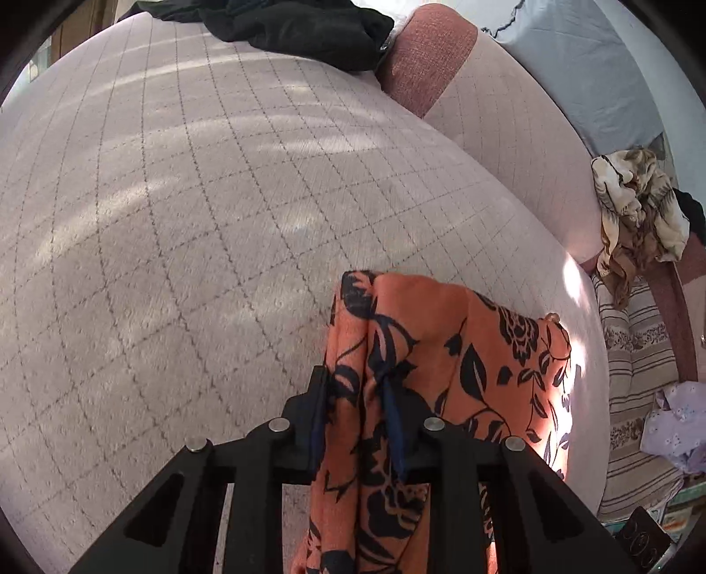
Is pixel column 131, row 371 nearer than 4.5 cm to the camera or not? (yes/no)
No.
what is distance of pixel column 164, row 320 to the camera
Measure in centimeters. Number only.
10.6
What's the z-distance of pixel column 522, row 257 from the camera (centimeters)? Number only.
31.9
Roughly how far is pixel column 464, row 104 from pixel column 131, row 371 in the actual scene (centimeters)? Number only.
51.7
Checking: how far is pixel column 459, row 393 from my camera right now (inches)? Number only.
4.4
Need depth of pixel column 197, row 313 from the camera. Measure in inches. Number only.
4.5
